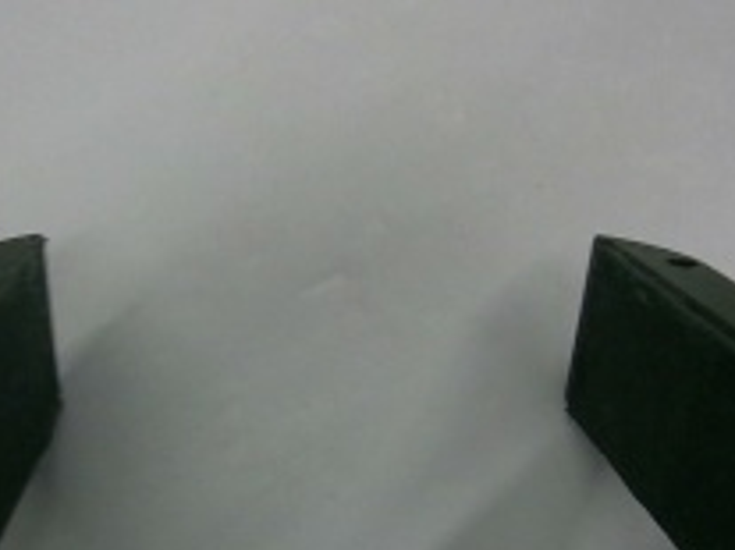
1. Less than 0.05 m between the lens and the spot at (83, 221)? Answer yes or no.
No.
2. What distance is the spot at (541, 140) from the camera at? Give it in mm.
127 mm or so.
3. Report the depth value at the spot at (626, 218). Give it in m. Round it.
0.12 m, roughly.
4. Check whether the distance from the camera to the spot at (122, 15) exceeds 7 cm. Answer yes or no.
Yes.
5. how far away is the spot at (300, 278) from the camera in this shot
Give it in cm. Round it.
Approximately 11 cm.
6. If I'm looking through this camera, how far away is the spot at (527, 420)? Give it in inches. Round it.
Maybe 4 in.
